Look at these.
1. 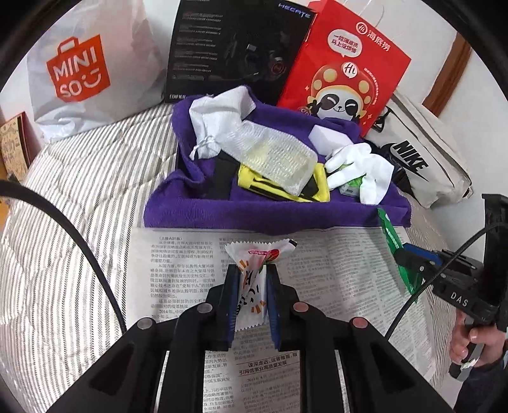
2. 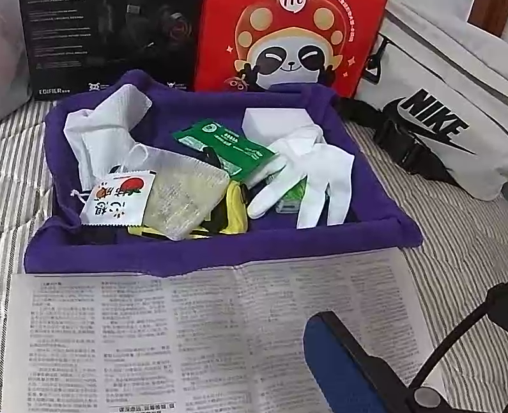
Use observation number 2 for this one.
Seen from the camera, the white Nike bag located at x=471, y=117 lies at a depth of 45.4 cm.
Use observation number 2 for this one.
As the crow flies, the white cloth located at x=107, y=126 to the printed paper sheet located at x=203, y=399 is 26.4 cm.
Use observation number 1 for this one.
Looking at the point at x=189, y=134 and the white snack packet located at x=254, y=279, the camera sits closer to the white snack packet located at x=254, y=279.
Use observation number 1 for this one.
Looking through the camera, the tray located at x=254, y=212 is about 15.8 cm away.
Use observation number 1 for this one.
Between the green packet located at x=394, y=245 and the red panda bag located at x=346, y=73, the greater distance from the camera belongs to the red panda bag.
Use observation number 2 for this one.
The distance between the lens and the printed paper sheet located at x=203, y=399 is 26.6 cm.
